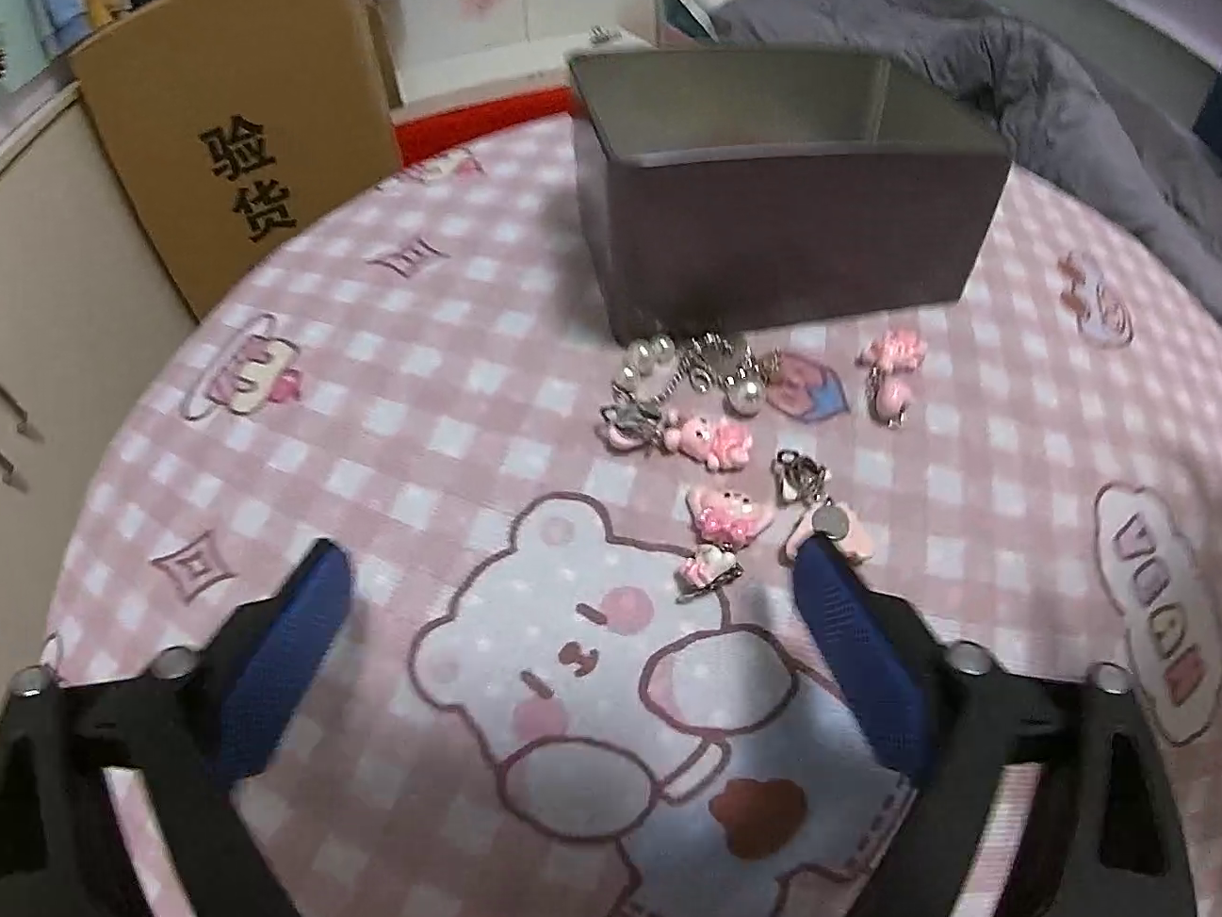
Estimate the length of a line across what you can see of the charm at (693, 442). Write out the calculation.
True span ≈ 2.5 cm
Edge pixels: (661, 440), (751, 448)
Span in the image = √((751 - 661)² + (448 - 440)²) = 90 px
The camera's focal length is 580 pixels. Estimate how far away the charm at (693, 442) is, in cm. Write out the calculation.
Depth = focal length × true span / span in the image = 580 × 2.5 / 90 = 16.1 cm
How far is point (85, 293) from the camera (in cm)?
58.6
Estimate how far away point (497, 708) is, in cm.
11.7
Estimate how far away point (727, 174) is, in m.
0.139
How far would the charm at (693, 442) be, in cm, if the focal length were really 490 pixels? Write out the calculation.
Depth = focal length × true span / span in the image = 490 × 2.5 / 90 = 13.6 cm
